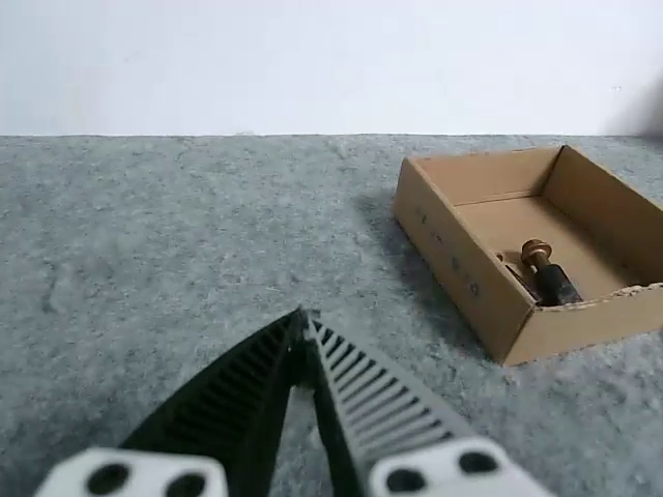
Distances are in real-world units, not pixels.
distance from point (x=591, y=141) to point (x=611, y=104) is roughly 4 cm
By my estimate, point (x=388, y=368) is 10 cm from the camera.
The real-world distance between point (x=388, y=368) and point (x=383, y=79) is approximately 39 cm.
